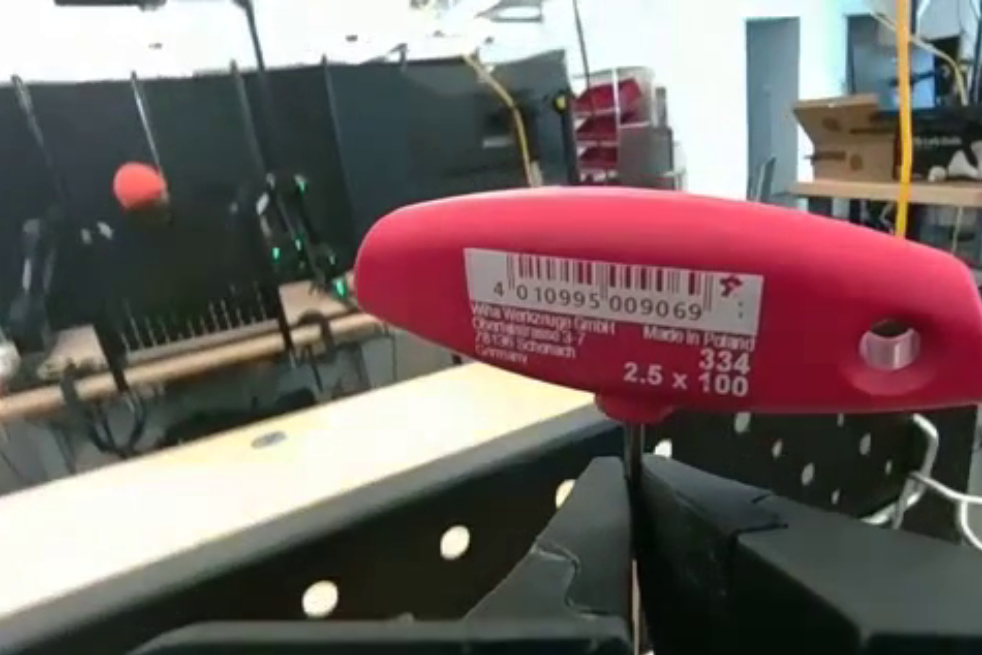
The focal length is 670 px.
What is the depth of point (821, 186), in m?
2.39
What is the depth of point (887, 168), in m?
2.21
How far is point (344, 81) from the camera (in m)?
2.94
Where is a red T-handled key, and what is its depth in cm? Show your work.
Location: (677, 300)
Opposite edges: (671, 412), (684, 195)
Size in pixels = sqrt((684 - 671)^2 + (412 - 195)^2) = 217 px
True size ≈ 2.9 cm
Distance from the camera = focal length * true size / size in pixels = 670 * 2.9 / 217 = 9.0 cm
